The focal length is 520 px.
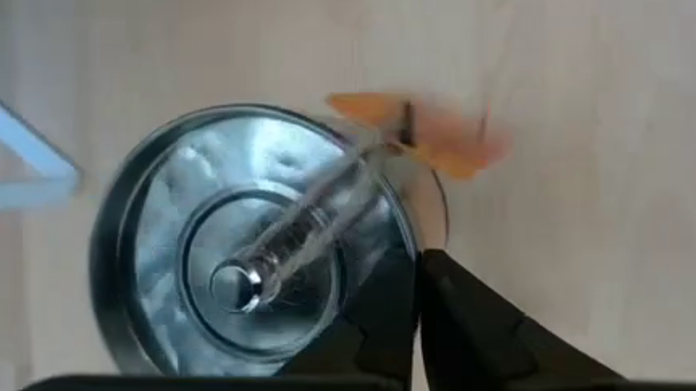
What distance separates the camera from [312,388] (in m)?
0.04

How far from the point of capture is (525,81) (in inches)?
8.01

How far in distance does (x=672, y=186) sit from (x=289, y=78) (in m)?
0.16

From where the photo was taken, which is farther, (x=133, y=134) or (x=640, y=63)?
(x=133, y=134)

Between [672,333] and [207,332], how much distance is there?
0.569 feet

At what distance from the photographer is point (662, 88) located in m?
0.19

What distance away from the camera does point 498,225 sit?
21.3 cm

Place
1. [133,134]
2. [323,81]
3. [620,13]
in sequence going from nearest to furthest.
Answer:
[620,13] → [323,81] → [133,134]

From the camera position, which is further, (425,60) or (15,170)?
(15,170)

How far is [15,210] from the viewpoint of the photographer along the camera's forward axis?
28.0cm

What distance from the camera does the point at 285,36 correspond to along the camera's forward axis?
228mm

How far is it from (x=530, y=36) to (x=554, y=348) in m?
0.17

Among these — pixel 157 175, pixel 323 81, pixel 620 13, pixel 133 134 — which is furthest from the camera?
pixel 133 134

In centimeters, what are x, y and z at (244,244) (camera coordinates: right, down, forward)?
(-3.0, 1.4, 15.5)

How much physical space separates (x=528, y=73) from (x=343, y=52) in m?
0.08

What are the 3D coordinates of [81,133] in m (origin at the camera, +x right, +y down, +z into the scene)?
(-0.133, -0.031, 0.263)

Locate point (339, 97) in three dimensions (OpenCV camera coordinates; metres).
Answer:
(-0.003, -0.042, 0.225)

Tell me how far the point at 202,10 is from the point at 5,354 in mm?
219

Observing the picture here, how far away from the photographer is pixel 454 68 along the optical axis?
210mm

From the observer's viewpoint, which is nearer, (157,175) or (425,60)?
(157,175)

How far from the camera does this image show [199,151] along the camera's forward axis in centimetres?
15.9

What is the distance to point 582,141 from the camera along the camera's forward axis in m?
0.20

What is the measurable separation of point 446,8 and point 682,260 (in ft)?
0.44
